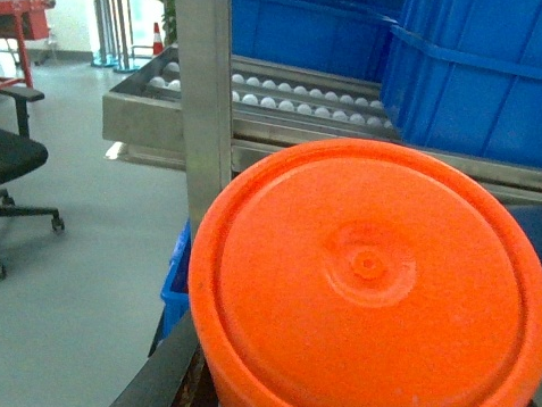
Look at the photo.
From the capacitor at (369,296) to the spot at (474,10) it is 71.9 cm.
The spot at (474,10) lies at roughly 65.4 cm from the camera.
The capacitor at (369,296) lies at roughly 6.3 cm from the camera.
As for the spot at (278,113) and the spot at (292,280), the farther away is the spot at (278,113).
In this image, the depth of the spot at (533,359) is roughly 6.0 cm.
